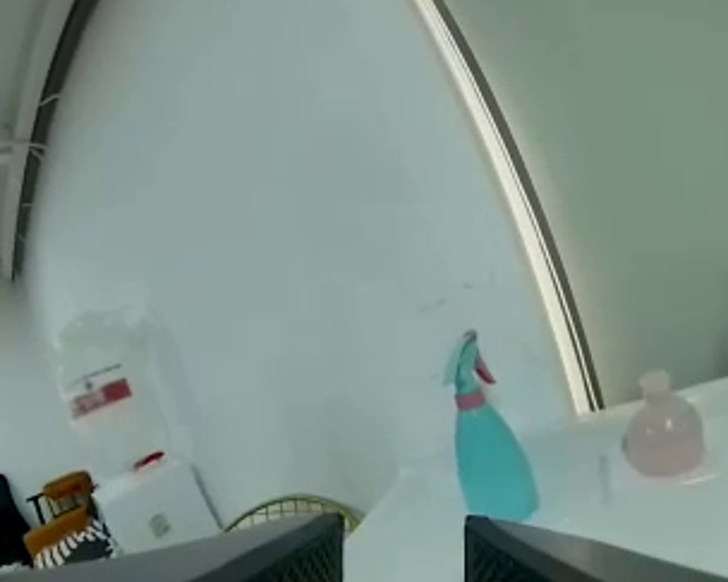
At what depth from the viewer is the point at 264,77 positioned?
25.01 inches

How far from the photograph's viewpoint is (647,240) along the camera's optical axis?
0.438 m

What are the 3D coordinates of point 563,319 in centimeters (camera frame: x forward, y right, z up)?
(49.0, 29.8, -3.7)

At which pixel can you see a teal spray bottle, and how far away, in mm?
[489,449], 331 mm

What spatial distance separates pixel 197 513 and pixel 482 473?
979 millimetres

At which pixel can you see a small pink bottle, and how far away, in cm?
(662, 427), 26.3 cm

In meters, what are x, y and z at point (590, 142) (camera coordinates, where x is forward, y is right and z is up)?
(0.473, 0.332, 0.234)

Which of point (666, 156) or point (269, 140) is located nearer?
point (666, 156)

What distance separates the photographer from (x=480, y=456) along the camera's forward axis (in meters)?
0.333

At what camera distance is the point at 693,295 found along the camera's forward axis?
0.404 metres

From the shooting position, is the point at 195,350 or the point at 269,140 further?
the point at 195,350

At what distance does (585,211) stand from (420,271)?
270 mm

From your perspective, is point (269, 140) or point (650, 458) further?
point (269, 140)

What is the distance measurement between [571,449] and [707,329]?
28.9 cm

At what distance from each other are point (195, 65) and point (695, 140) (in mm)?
980

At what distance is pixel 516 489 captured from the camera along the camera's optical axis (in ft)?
1.038

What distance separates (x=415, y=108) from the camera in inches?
18.75

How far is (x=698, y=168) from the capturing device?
388mm

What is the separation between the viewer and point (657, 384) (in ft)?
0.915
